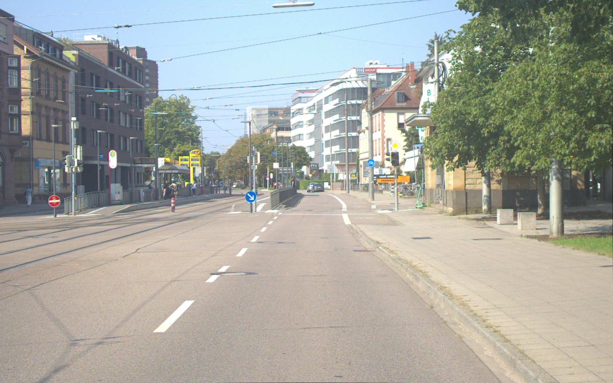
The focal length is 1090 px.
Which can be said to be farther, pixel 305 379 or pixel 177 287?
pixel 177 287

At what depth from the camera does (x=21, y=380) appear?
334 inches

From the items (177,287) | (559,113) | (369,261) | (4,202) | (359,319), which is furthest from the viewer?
(4,202)

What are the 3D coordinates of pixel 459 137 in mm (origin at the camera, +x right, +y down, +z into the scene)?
(5457, -1758, 38491)

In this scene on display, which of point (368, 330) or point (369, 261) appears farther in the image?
point (369, 261)

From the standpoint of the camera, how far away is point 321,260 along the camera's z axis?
21668mm

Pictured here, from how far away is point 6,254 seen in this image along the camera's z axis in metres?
24.3

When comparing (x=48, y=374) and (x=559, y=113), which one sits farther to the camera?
(x=559, y=113)

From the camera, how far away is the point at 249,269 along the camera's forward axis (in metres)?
19.2

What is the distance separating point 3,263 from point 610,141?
1339 centimetres

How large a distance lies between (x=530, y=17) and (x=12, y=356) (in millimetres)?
9007

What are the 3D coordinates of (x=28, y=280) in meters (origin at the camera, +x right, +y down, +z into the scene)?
(-4.54, 1.51, 17.98)

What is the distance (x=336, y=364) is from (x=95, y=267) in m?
12.0

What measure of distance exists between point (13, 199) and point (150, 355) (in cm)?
6659

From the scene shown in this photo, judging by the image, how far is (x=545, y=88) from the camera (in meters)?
27.3

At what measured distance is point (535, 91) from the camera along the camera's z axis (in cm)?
2701

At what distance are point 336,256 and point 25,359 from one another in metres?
13.7

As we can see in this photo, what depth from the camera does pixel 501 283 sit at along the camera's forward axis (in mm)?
14917

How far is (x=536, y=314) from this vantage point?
11.2m

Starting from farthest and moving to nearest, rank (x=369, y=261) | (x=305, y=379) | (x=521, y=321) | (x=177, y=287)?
(x=369, y=261)
(x=177, y=287)
(x=521, y=321)
(x=305, y=379)

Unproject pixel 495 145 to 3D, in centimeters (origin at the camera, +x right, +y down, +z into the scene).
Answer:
(680, -149, 3889)

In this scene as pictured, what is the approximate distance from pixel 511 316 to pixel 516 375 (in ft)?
8.96

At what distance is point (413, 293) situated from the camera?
1521 centimetres
